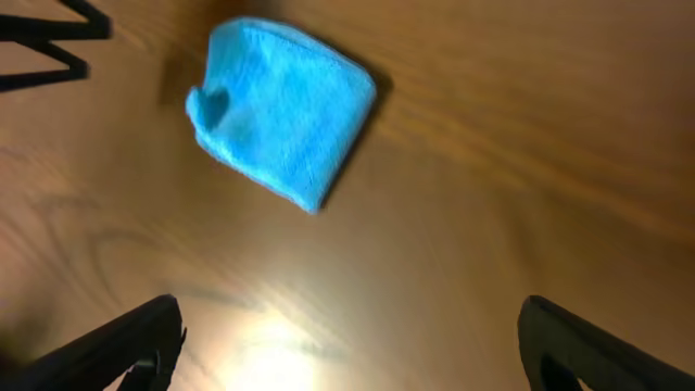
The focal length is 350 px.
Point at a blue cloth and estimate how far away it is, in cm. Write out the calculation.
Location: (278, 106)
Edges: (240, 170), (308, 36)
Apparent size = √((308 - 240)² + (170 - 36)²) = 150 px
True size ≈ 13.2 cm
Depth = focal length · true size / apparent size = 350 · 13.2 / 150 = 30.8 cm
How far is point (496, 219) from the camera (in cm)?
27.0
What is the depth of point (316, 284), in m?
0.296
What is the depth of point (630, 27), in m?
0.277
